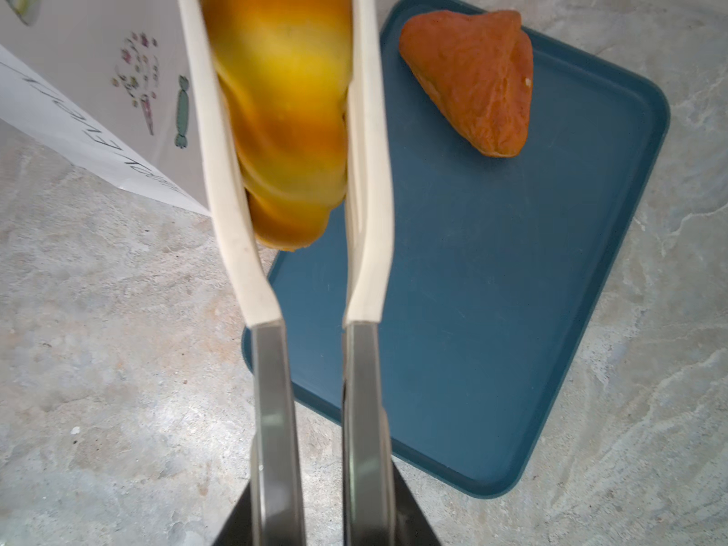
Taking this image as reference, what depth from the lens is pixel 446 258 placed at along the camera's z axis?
0.299m

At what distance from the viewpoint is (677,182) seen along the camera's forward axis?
333mm

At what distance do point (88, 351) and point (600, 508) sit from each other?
0.494m

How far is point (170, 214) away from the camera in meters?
0.285

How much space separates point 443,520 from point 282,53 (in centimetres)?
33.9

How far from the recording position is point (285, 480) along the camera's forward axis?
56 millimetres

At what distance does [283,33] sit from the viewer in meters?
0.069

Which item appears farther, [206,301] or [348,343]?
[206,301]

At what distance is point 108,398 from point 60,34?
0.282 metres

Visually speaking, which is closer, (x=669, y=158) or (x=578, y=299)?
(x=578, y=299)

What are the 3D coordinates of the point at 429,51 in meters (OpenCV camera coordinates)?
(0.053, -0.177, 0.288)

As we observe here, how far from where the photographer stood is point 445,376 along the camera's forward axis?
0.287 metres

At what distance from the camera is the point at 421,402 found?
11.12 inches

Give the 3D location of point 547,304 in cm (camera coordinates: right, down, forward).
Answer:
(16.1, 2.8, 30.2)

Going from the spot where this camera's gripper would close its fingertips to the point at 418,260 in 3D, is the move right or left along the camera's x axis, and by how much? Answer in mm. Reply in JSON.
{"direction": "right", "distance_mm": 63}

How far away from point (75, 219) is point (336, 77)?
1.144 feet

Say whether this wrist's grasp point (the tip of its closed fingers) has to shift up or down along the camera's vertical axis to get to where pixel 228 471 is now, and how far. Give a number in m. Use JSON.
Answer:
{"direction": "down", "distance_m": 0.118}

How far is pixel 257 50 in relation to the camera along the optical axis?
0.070 metres

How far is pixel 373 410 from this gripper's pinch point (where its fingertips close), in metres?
0.043

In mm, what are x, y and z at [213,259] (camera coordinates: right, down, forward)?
(-149, -12, 284)

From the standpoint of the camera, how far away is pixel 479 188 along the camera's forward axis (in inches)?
12.19

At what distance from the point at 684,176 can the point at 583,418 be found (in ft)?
0.744

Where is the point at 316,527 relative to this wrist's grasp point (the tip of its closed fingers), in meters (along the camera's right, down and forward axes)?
(-0.028, 0.161, 0.174)

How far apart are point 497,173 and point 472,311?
0.123 m

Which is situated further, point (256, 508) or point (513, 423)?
point (513, 423)
